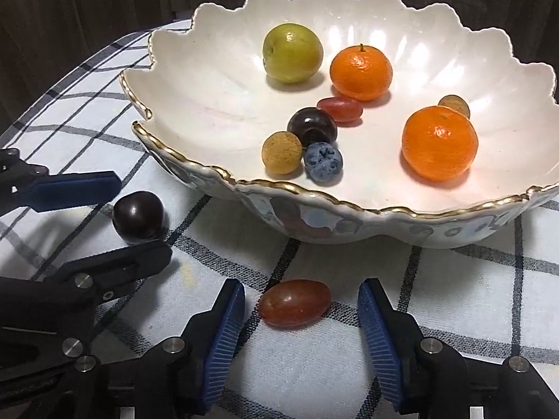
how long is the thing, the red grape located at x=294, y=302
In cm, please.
3.1 cm
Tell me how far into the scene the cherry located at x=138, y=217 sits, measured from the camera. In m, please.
0.139 m
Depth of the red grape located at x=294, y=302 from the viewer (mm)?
118 mm
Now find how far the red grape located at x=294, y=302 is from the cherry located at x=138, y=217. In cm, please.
8.7 cm
